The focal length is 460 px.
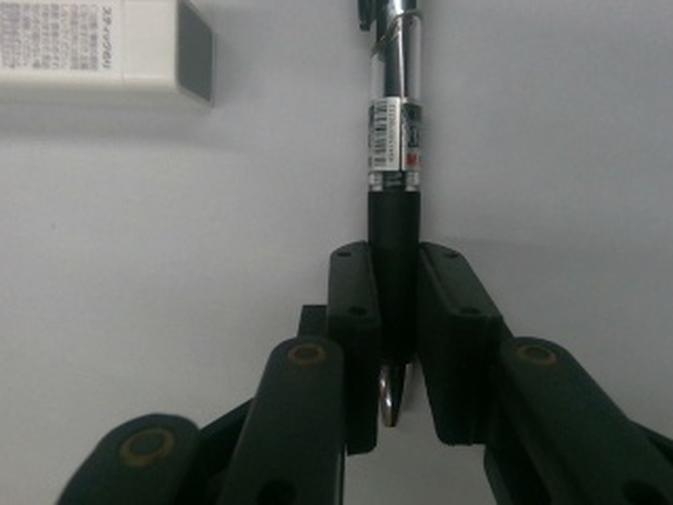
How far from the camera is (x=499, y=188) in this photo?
10.2 centimetres

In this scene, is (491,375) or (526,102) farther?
(526,102)

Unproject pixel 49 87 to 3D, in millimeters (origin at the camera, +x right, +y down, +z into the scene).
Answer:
(-61, -35, 97)

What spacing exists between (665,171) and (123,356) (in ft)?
0.45

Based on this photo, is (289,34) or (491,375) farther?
(289,34)

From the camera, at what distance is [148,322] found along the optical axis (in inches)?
4.65

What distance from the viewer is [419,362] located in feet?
0.30

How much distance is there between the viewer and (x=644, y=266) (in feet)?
0.32

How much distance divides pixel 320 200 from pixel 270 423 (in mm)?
65

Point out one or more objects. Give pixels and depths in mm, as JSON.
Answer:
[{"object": "black pen", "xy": [394, 158], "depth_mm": 82}]

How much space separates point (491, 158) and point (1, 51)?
10.7cm

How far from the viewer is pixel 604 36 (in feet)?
0.32

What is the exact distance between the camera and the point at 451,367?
0.07m

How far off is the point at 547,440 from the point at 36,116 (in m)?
0.13

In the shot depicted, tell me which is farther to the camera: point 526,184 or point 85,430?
point 85,430

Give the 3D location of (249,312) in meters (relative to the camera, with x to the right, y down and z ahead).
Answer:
(-0.022, 0.015, 0.114)

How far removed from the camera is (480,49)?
0.10 metres

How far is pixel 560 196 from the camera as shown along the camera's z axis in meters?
0.10
